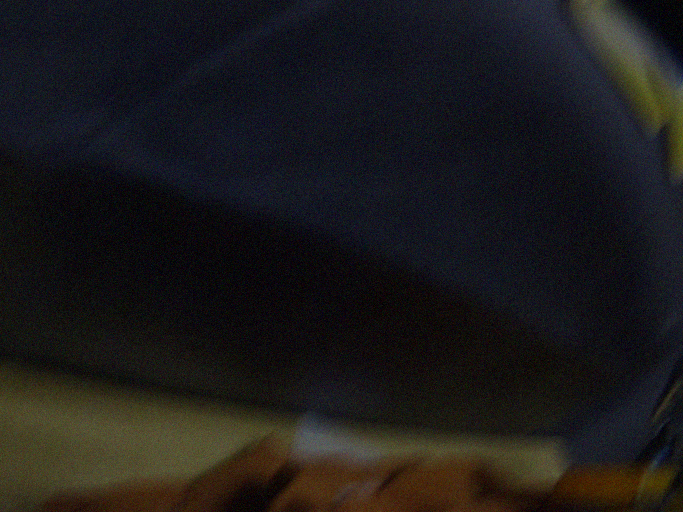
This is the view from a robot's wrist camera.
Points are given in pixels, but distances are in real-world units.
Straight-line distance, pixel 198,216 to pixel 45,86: 73 mm.
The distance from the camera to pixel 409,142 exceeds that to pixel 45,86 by 62 mm.
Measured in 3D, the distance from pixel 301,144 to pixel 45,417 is 197 mm.
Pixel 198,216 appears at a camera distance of 141 mm.
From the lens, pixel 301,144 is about 143 mm away.
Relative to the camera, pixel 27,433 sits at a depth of 149 mm.
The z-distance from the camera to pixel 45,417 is 162 mm.
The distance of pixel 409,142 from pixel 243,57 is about 69 mm.
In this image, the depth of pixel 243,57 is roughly 119 mm.
